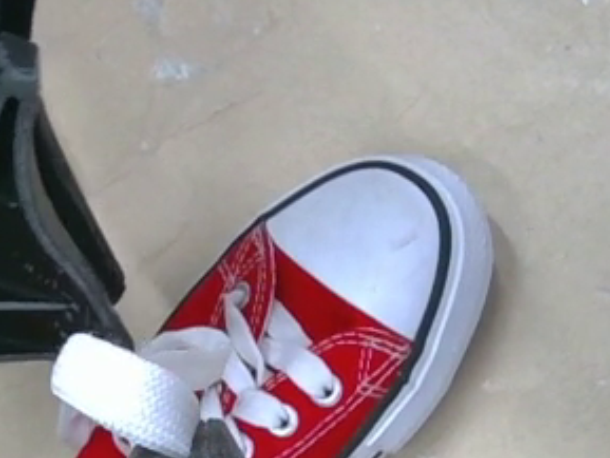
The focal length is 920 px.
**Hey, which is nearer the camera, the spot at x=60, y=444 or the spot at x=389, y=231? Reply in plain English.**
The spot at x=389, y=231, it seems.

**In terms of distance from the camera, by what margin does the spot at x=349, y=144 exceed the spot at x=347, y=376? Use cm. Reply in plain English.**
Something like 7.7 cm.

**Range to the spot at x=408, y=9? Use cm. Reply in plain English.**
About 35.7 cm.

